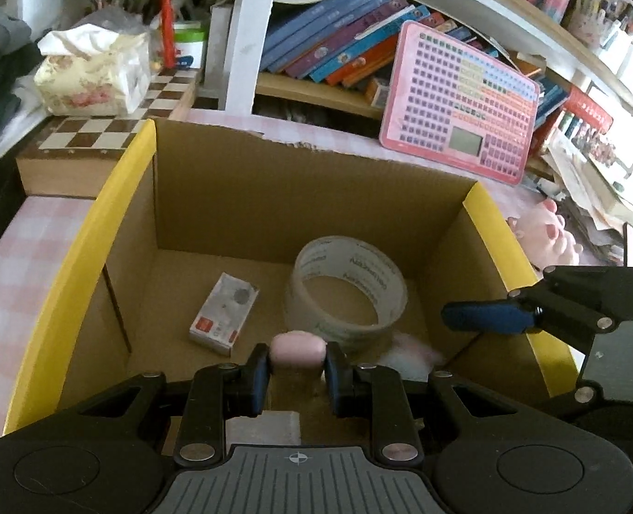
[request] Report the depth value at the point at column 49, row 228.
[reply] From where the picture was taken, the point at column 49, row 228 is about 24.7 cm away.
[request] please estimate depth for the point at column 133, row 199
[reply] From the viewpoint of this photo, the point at column 133, row 199 is 17.0 cm away.
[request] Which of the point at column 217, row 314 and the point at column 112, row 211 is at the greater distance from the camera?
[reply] In terms of distance to the camera, between the point at column 217, row 314 and the point at column 112, row 211 the larger belongs to the point at column 217, row 314.
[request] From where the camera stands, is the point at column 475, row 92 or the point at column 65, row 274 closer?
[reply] In the depth comparison of the point at column 475, row 92 and the point at column 65, row 274, the closer one is the point at column 65, row 274.
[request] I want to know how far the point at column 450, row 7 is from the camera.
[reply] Measured from the camera, the point at column 450, row 7 is 56.3 cm away.
